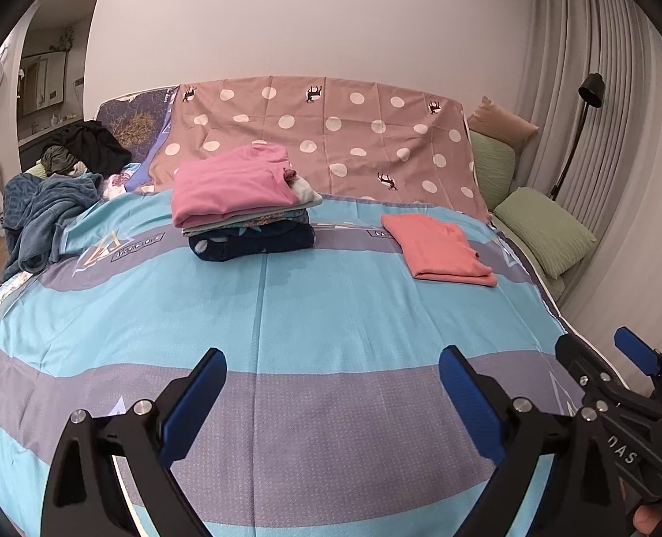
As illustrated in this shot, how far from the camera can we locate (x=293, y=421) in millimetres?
232

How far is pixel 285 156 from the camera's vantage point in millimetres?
486

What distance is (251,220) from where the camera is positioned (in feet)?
1.352

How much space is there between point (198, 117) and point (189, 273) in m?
0.963

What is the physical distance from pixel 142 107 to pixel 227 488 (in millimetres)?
1492

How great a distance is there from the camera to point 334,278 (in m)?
0.424

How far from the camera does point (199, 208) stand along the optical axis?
1.071 feet

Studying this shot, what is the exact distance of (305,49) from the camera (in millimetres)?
970

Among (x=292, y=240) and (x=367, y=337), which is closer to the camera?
(x=367, y=337)

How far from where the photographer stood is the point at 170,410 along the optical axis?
0.064 metres

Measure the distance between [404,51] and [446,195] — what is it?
80.0 cm

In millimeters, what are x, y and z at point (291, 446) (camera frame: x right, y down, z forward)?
(-37, 164, 210)

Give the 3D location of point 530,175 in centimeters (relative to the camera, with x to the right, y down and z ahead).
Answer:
(112.5, -53.8, 116.0)

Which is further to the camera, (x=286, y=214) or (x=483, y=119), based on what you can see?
(x=483, y=119)

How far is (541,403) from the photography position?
0.264 metres

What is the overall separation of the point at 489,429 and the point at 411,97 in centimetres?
140.3
